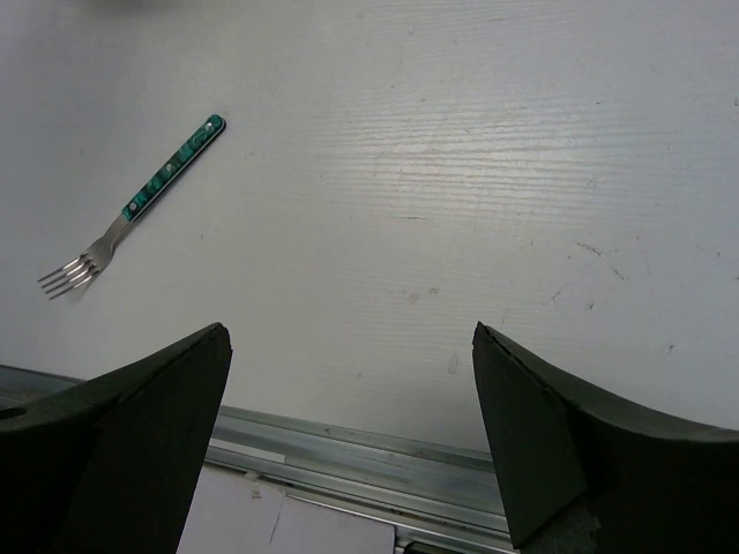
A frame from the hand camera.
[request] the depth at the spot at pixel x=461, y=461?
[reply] 31.1 cm
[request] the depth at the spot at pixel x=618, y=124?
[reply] 27.5 cm
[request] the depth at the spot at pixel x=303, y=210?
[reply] 33.5 cm
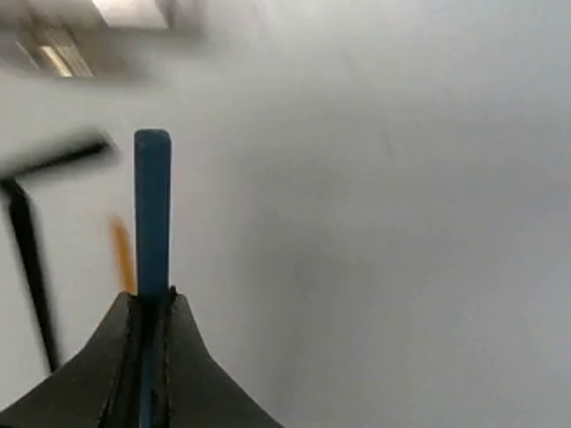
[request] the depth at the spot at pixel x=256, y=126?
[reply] 24.0 cm
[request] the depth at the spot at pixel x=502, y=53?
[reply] 23.2 cm
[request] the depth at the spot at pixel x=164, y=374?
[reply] 9.4 cm
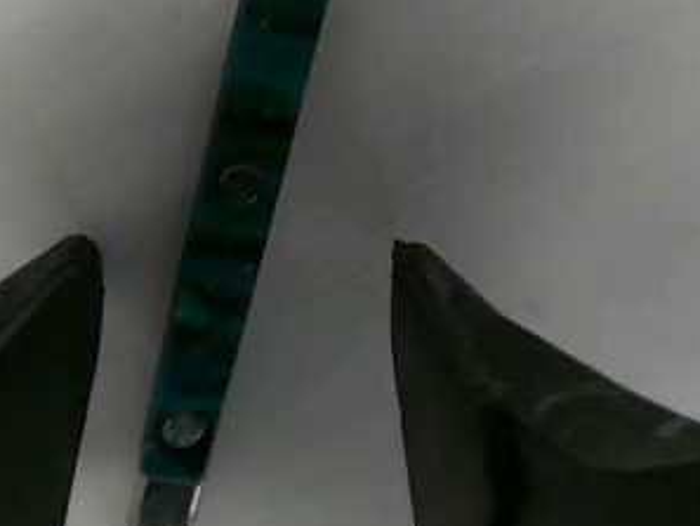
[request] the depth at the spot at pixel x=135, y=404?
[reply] 16.6 cm
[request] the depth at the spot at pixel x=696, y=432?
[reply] 7.8 cm
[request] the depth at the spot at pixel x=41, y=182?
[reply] 14.1 cm
